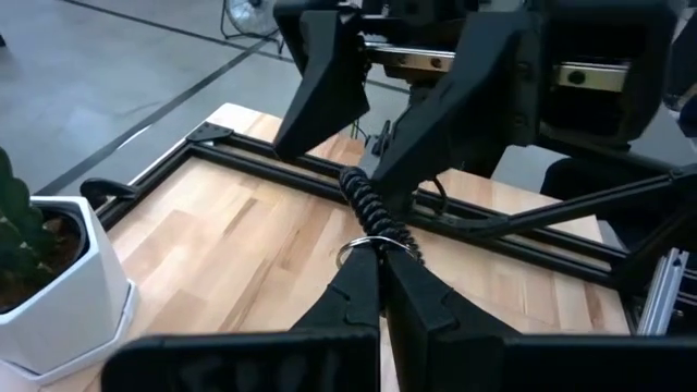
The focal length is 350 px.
Range to the spot at (582, 221), in cm?

60.8

Where along the depth axis is the spot at (583, 325), counting from the camera, in cm?

47.3

depth of the black keychain located at (368, 201)
Give it in cm.

12.1

Which is the far one, the spot at (465, 241) or the spot at (113, 151)?

spot at (113, 151)

How far is the spot at (40, 123) from me, looking through this camera, in cm?

195.0

